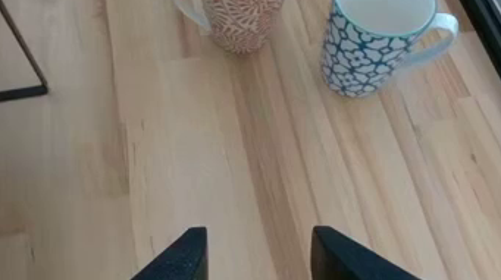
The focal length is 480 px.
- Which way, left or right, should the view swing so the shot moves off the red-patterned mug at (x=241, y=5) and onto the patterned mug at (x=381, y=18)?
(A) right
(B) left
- A
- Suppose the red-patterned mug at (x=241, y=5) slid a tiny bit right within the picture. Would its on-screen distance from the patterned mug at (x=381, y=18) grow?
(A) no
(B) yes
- A
